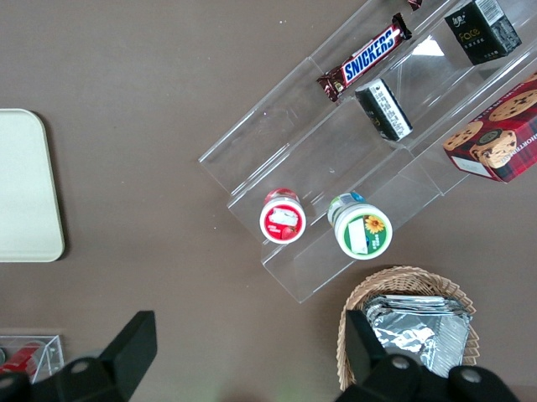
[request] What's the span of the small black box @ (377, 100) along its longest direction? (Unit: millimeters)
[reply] Roughly 76mm at its longest.
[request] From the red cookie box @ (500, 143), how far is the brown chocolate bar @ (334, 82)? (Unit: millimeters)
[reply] ~241mm
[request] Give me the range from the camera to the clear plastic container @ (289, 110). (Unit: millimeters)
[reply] I'd estimate 518mm.
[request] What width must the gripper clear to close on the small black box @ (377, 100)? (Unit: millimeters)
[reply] 36mm
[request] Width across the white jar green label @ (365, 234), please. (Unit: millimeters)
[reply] Approximately 42mm.
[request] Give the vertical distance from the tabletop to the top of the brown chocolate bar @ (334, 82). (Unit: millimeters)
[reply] It reaches 53mm.
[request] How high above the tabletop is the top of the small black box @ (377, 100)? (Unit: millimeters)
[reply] Its top is 145mm up.
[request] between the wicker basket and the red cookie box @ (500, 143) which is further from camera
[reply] The wicker basket is further.
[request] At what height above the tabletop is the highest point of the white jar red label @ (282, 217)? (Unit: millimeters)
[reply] Its top is 172mm up.
